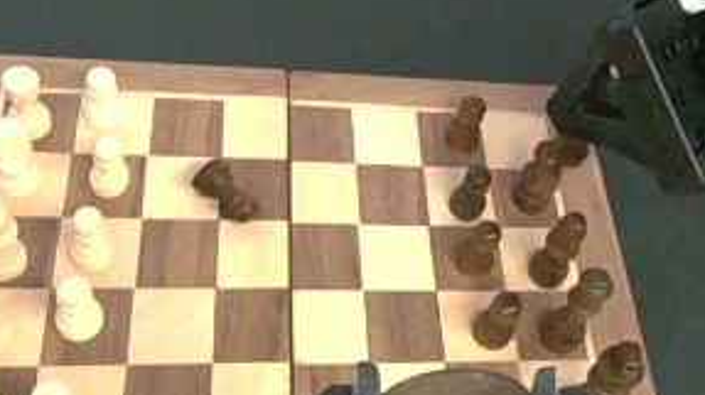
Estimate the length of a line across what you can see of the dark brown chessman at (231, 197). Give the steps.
Real size ≈ 2.8 cm
Edge pixels: (202, 168), (251, 216)
Size in the image = √((251 − 202)² + (216 − 168)²) = 69 px
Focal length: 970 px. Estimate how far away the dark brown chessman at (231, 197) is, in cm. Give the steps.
Distance from the camera = focal length × real size / size in the image = 970 × 2.8 / 69 = 39.4 cm
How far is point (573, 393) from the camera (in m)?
0.09
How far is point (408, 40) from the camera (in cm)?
50.6
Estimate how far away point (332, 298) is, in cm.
37.5
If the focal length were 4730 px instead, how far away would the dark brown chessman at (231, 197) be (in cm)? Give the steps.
Distance from the camera = focal length × real size / size in the image = 4730 × 2.8 / 69 = 191.9 cm
